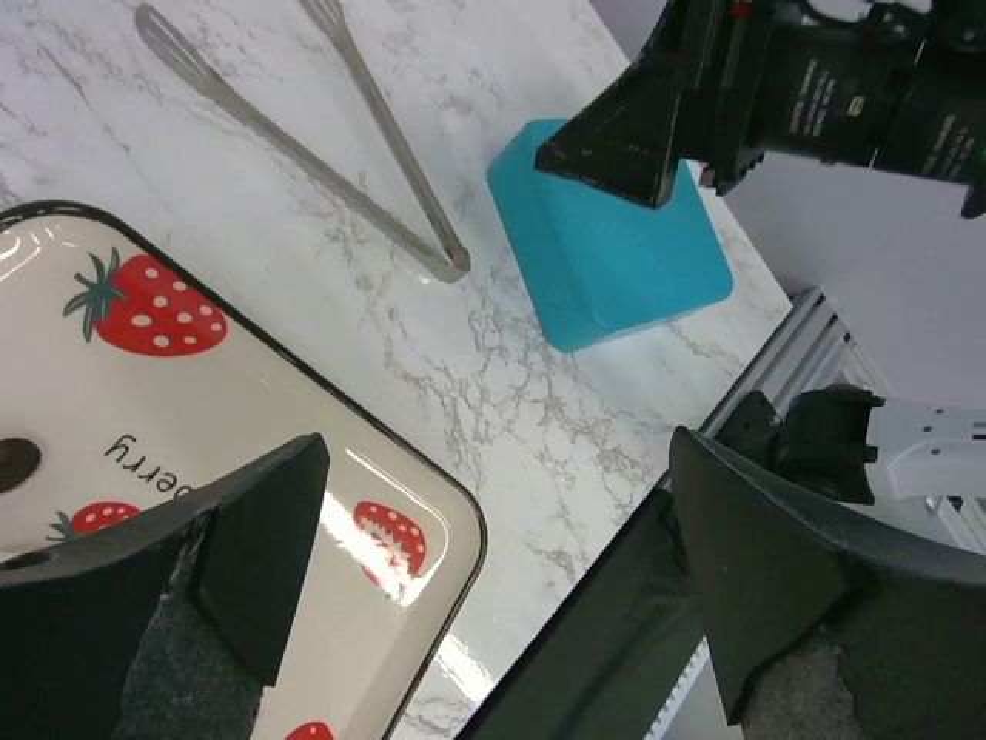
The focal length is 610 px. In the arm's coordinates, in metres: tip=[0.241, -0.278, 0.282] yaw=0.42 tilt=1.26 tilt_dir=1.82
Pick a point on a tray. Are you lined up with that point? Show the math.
Tray: pixel (347, 447)
Going straight down, the gripper lands at: (295, 530)
Gap right in the image ≈ 0.027 m
Gap up in the image ≈ 0.054 m
Image right, in the arm's axes = (cos(yaw), sin(yaw)) = (cos(0.42), sin(0.42)) = (0.913, 0.408)
Image up, in the arm's axes = (-sin(yaw), cos(yaw)) = (-0.408, 0.913)
Move = gap right × image right + gap up × image up = 0.027 × (0.913, 0.408) + 0.054 × (-0.408, 0.913) = (0.003, 0.060) m
Target = tip + move = (0.241, -0.278) + (0.003, 0.060) = (0.244, -0.218) m
Distance to move = √(0.003² + 0.060²) = 0.060 m
Lined up (within 0.02 m)? 0.060 ≥ 0.02, so no
